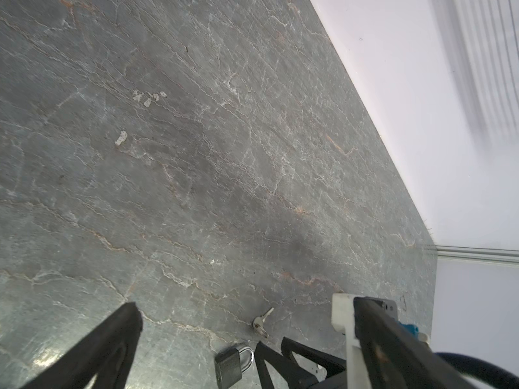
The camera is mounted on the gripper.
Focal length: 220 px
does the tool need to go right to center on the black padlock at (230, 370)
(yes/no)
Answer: no
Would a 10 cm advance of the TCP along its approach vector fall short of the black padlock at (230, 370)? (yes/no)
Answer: no
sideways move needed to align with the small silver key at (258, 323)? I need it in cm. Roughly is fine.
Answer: 2 cm to the right
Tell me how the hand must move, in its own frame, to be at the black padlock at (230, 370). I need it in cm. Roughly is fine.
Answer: 1 cm to the left, 20 cm down, 8 cm forward
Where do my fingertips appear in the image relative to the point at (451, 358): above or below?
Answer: above
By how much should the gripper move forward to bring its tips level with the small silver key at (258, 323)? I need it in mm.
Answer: 127 mm
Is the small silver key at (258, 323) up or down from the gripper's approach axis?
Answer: down
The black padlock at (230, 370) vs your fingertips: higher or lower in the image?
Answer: lower
